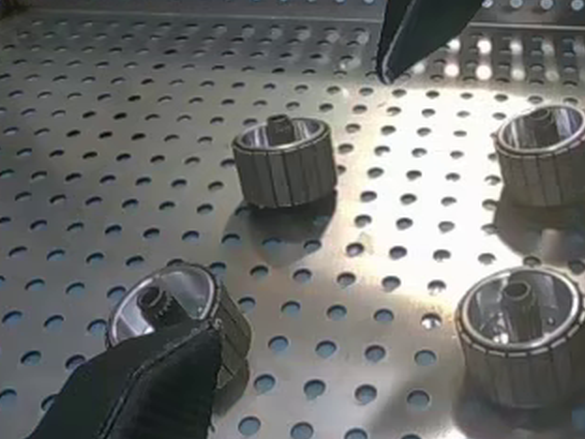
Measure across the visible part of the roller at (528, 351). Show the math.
Physical size ≈ 4.0 cm
Edges: (512, 269), (540, 411)
Size in the image = √((540 - 512)² + (411 - 269)²) = 145 px
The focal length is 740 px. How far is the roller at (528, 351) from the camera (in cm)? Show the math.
Distance = focal length · physical size / size in the image = 740 · 4.0 / 145 = 20.4 cm
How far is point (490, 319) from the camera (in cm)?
20.9
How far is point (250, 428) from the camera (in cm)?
20.7
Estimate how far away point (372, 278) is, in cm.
24.8
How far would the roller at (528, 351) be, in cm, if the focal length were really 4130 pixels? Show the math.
Distance = focal length · physical size / size in the image = 4130 · 4.0 / 145 = 113.9 cm
